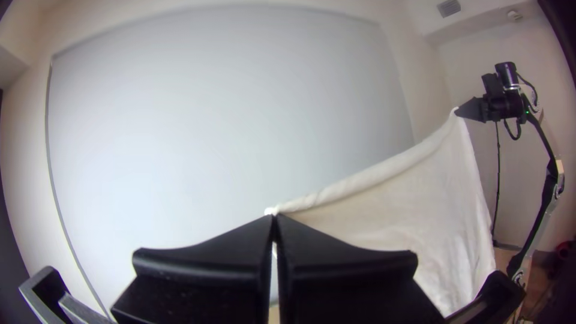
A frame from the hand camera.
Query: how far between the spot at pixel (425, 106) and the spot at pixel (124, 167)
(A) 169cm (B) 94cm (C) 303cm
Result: A
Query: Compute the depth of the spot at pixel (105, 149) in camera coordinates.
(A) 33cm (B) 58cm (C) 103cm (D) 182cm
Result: B
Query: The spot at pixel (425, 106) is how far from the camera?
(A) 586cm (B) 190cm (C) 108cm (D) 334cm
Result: C
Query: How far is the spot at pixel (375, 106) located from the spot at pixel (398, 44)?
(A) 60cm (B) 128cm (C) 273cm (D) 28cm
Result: A
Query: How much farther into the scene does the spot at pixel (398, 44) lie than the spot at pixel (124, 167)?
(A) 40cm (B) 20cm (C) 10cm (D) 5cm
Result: A
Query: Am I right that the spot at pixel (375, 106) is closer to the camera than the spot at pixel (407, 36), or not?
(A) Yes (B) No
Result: A
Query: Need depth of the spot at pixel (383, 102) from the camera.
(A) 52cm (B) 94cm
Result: B
